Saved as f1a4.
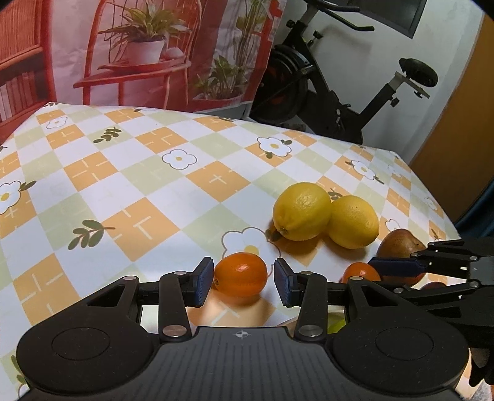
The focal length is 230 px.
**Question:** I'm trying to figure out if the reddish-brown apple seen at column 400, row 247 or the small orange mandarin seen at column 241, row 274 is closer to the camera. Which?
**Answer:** the small orange mandarin

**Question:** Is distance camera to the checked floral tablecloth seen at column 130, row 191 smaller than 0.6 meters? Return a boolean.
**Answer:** true

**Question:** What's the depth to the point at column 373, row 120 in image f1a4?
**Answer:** 1.192 meters

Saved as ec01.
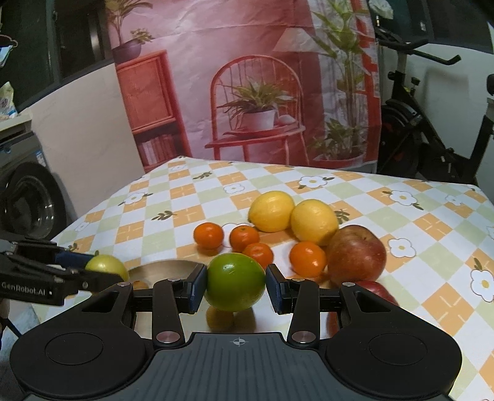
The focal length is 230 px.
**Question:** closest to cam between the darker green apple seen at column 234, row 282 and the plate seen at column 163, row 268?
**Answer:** the darker green apple

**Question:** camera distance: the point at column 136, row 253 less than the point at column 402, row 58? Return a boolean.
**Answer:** true

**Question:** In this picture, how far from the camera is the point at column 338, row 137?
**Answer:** 1.041 meters

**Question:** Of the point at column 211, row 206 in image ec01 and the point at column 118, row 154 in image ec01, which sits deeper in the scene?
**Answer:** the point at column 118, row 154 in image ec01

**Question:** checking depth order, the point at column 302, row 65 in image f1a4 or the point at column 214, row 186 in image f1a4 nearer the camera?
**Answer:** the point at column 214, row 186 in image f1a4

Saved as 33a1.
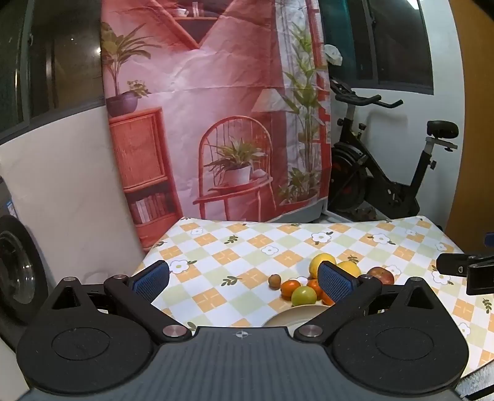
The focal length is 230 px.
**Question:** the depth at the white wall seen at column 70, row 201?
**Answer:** 0.962 meters

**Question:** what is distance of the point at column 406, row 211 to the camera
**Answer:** 1.157 meters

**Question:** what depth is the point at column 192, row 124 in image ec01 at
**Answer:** 0.873 meters

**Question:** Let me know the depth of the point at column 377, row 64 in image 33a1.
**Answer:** 1.296 meters

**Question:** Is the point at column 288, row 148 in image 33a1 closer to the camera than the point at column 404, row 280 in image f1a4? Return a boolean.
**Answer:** false

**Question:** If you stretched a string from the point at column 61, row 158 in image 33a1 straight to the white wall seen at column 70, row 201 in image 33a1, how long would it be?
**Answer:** 0.227 meters

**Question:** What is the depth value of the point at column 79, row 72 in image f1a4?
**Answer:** 0.453 meters

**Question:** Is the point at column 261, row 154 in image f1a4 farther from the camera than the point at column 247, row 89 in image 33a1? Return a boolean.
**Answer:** false

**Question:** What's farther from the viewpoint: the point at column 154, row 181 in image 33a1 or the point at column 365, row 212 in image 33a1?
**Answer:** the point at column 365, row 212 in image 33a1

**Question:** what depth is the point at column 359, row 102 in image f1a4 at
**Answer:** 1.168 meters

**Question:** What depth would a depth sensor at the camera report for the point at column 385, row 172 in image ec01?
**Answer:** 1.185 meters

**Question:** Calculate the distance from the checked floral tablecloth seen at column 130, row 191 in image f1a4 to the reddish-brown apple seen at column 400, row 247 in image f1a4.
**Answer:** 0.289 meters

